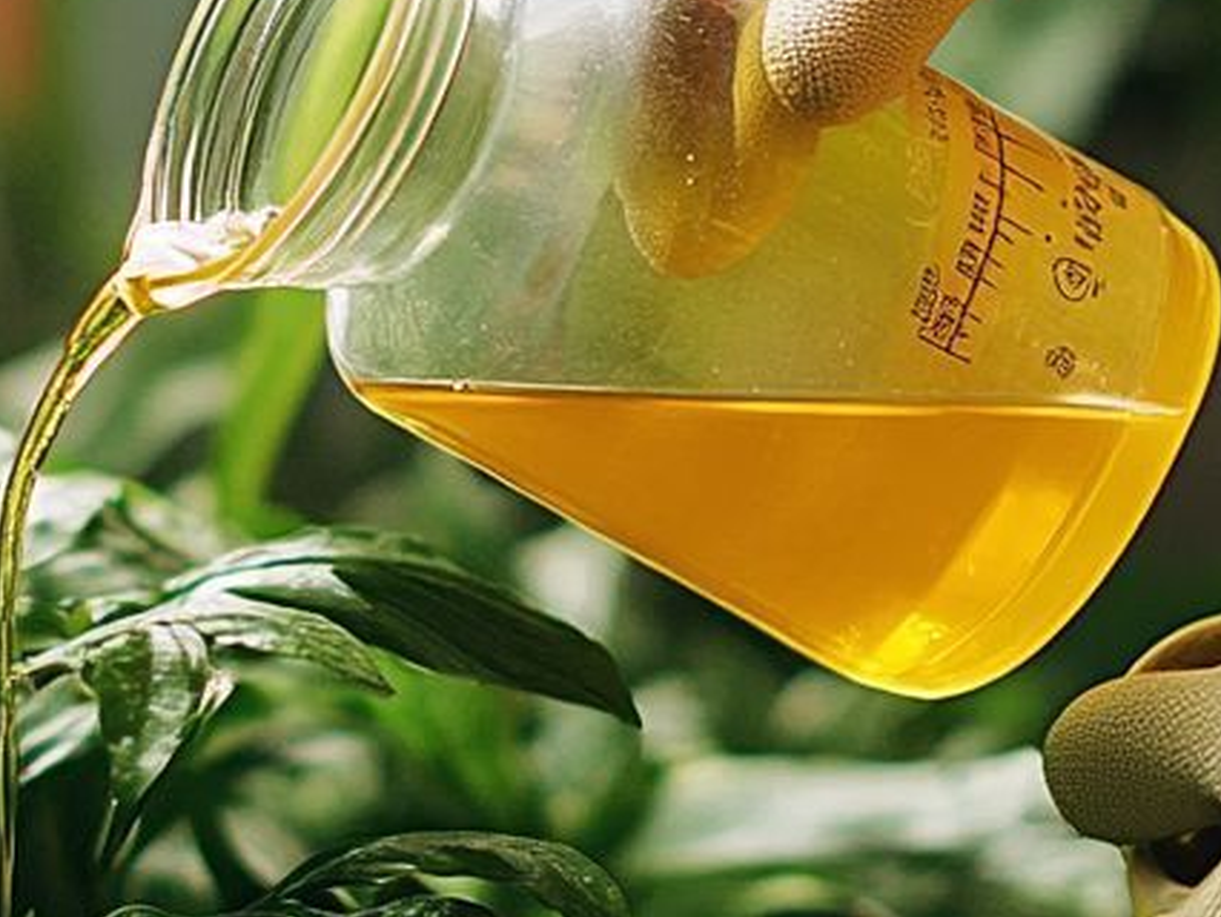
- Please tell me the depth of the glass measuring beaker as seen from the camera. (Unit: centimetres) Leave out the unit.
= 100.2
